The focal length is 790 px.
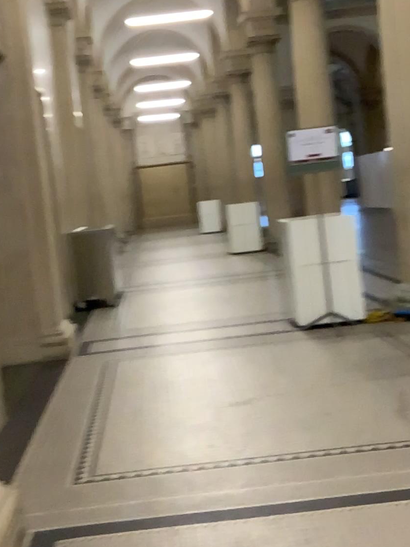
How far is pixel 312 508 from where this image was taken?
11.1 ft

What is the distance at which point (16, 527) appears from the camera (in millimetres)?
3465

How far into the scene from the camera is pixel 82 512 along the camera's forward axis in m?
3.55

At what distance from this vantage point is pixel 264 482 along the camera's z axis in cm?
372

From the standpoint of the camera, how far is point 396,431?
4.24m

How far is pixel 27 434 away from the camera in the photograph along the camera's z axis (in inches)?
188
